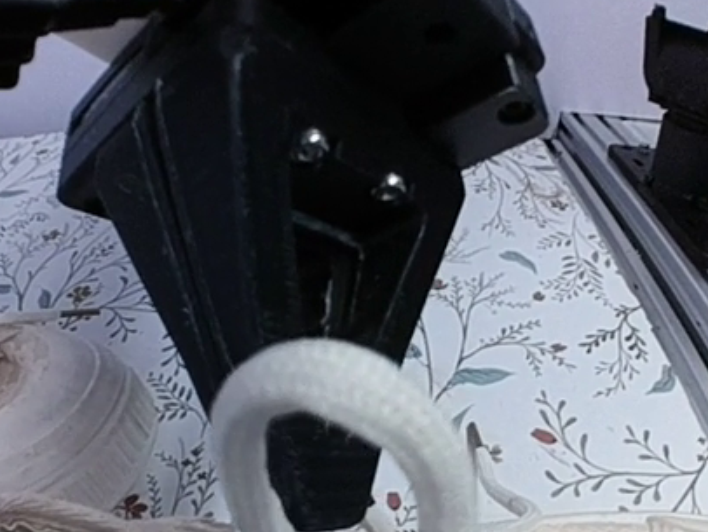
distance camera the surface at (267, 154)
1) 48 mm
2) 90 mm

2) 90 mm

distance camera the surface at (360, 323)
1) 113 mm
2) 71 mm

1) 113 mm

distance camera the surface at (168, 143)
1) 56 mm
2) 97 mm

2) 97 mm

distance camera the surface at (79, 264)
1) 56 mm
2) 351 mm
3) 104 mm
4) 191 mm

2) 351 mm

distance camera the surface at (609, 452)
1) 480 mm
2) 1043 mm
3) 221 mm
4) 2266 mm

3) 221 mm

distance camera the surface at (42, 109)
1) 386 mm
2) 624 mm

2) 624 mm

